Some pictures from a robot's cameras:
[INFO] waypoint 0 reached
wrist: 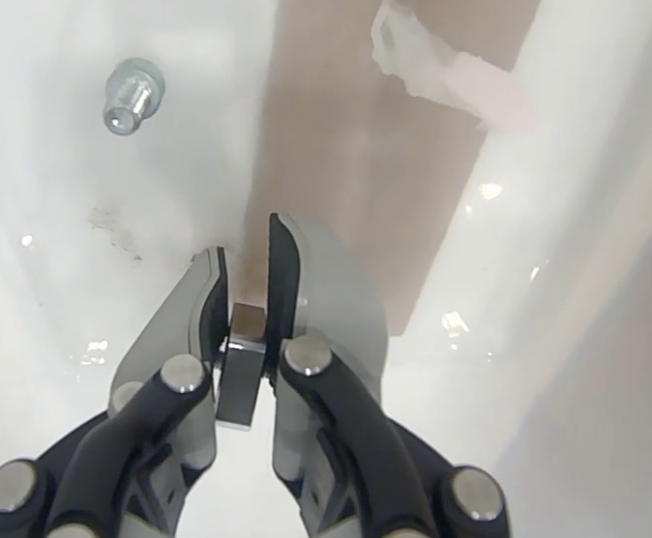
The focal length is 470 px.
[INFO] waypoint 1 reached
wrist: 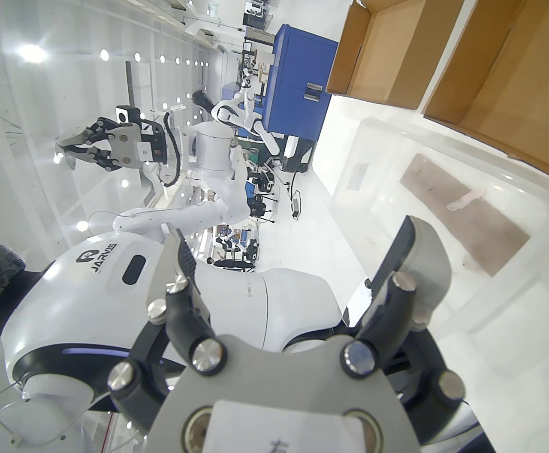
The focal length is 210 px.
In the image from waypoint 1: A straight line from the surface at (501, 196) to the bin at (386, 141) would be 209 millimeters long.
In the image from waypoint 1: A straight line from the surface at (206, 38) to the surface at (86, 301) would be 7940 millimeters long.
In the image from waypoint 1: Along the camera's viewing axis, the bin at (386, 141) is 397 millimeters out.
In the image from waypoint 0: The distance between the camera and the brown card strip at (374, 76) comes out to 117 millimeters.
